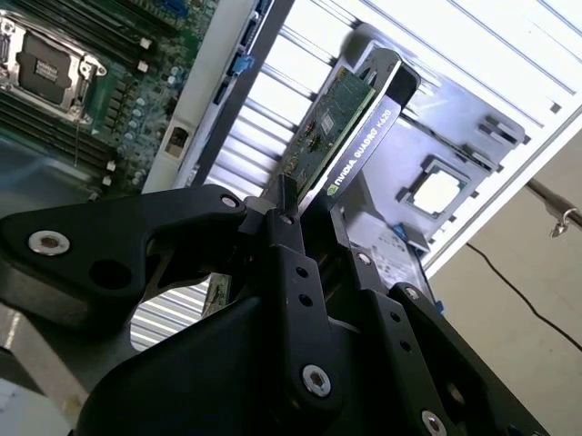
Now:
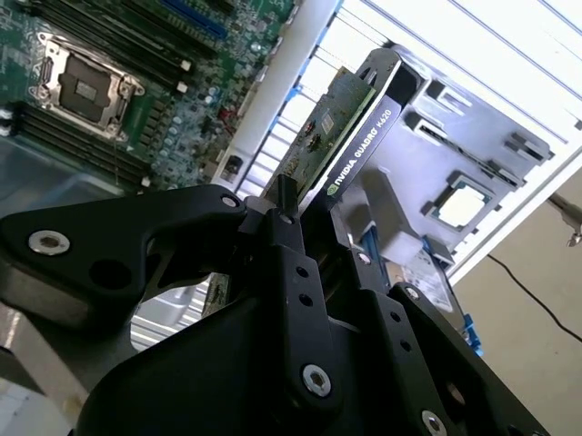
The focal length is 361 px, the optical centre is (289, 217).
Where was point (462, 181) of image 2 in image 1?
[436, 165]
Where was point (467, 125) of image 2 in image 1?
[440, 108]
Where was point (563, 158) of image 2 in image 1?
[539, 142]
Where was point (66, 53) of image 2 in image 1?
[23, 30]
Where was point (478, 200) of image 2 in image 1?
[453, 185]
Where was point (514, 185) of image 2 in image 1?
[488, 170]
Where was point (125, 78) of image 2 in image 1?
[85, 57]
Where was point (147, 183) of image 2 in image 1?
[113, 168]
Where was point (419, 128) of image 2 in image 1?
hidden
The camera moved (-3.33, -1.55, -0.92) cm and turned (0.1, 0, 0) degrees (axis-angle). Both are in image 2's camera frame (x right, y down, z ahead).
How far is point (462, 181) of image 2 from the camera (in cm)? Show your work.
In image 1: (436, 165)
Lens distortion: small
Without the rotation = (436, 165) rotated by (-0.1, 0, 0) degrees = (436, 166)
Parallax in x = 436 - 462 = -26 px
Pixels from centre = 436 - 289 = 147 px
Depth = (focal length * move right - pixels from centre * move ahead) / parallax = (361 * (-3.33) - 147 * (-0.92)) / (-26) = (-1202.13 - (-135.24)) / (-26) = -1066.89 / (-26) = 41.0 cm
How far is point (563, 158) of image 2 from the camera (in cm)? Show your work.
In image 1: (539, 142)
Lens distortion: small
Without the rotation = (539, 142) rotated by (-0.1, 0, 0) degrees = (539, 143)
Parallax in x = 539 - 563 = -24 px
Pixels from centre = 539 - 289 = 250 px
Depth = (focal length * move right - pixels from centre * move ahead) / parallax = (361 * (-3.33) - 250 * (-0.92)) / (-24) = (-1202.13 - (-230)) / (-24) = -972.13 / (-24) = 40.5 cm
